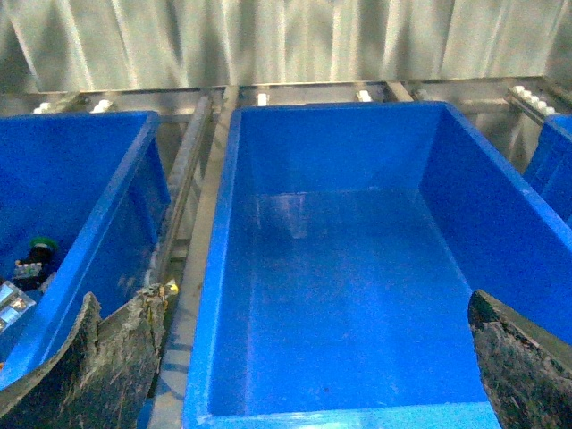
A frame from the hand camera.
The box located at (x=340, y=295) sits 430 millimeters from the gripper's fingertips.
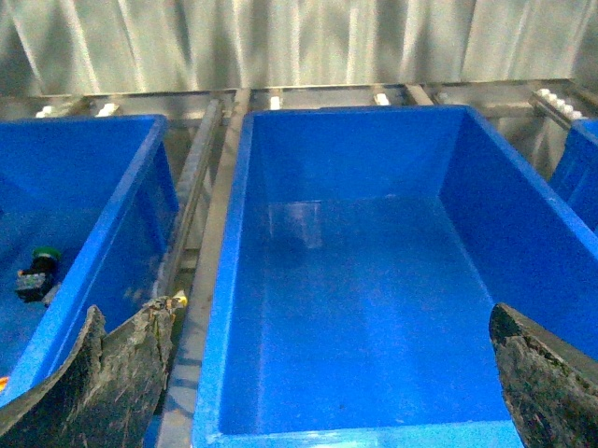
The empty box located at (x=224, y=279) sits 254 millimeters from the gripper's fingertips.
